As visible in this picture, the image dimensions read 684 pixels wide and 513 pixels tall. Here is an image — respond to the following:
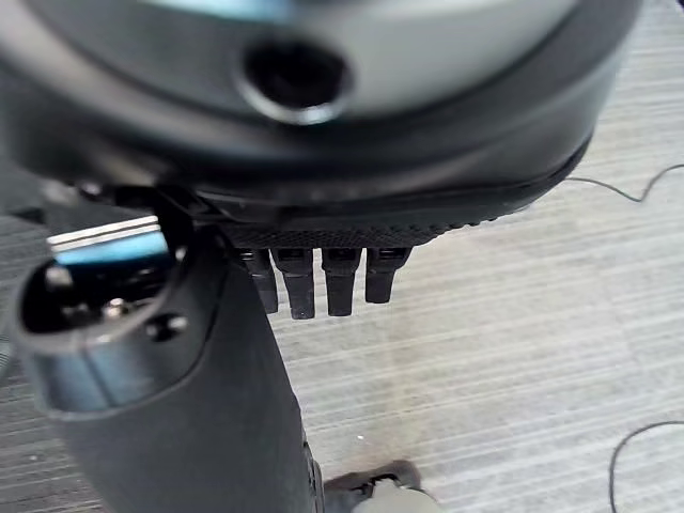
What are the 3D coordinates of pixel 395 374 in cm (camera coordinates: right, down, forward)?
(9.4, 18.5, 55.6)

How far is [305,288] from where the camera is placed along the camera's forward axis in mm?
154

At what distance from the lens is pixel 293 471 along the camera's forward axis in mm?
92

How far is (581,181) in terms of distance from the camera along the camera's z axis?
0.636 meters

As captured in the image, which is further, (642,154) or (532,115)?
(642,154)

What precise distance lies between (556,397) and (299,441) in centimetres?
58.3

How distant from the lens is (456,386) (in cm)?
54.4

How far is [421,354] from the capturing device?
56.2 centimetres

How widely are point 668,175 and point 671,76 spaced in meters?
0.303

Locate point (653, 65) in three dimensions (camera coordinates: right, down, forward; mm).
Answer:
(724, -468, 731)

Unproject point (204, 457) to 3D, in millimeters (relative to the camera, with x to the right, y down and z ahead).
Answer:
(-27, 38, 65)

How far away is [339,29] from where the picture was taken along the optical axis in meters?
0.043

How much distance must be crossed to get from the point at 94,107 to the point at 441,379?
1.920ft

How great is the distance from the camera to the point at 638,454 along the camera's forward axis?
1.630 ft

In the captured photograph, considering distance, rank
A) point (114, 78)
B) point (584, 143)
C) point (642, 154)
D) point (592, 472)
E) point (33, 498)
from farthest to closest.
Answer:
point (642, 154) → point (33, 498) → point (592, 472) → point (584, 143) → point (114, 78)

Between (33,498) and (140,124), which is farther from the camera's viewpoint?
(33,498)

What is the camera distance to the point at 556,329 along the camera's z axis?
55.8 centimetres

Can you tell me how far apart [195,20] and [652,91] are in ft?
3.424

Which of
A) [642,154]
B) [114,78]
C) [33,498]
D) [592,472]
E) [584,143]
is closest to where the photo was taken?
[114,78]

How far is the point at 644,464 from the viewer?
492mm

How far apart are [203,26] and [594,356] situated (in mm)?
691

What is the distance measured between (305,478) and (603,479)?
0.625m

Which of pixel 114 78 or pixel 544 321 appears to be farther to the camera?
pixel 544 321
